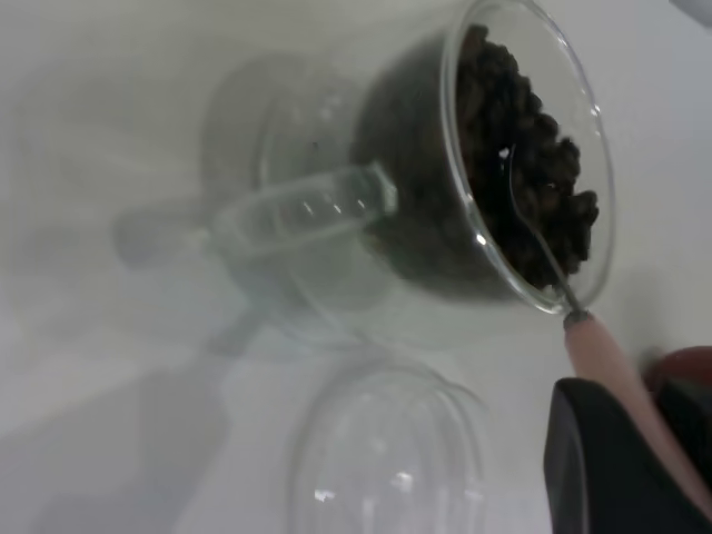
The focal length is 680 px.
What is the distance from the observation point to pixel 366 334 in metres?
0.238

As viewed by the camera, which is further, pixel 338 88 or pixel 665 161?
pixel 665 161

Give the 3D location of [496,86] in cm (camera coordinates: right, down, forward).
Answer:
(3.9, -5.5, 20.0)

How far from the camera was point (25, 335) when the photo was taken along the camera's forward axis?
0.156 meters

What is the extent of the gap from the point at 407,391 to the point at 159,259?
0.108m

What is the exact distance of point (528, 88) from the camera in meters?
0.210

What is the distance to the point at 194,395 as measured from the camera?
185 mm

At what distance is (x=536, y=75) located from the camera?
0.214 metres

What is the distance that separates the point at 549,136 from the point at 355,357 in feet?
0.312

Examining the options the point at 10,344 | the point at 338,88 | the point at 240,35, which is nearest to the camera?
the point at 10,344

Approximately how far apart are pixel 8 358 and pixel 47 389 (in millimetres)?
11

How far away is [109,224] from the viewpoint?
175 millimetres

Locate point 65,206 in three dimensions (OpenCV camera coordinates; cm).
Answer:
(-7.3, -1.7, 16.8)

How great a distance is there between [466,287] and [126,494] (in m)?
0.099

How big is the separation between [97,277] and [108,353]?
19mm

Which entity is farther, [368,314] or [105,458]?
[368,314]

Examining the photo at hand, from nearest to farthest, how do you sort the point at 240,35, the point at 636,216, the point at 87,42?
the point at 87,42 < the point at 240,35 < the point at 636,216

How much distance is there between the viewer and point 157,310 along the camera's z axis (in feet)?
0.595

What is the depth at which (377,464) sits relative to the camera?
0.234 m

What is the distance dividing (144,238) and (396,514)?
0.128m

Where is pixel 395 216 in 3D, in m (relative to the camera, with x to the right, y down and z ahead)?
(0.008, -0.015, 0.171)

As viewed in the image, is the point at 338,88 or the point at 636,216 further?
the point at 636,216

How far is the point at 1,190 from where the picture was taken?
0.157 m
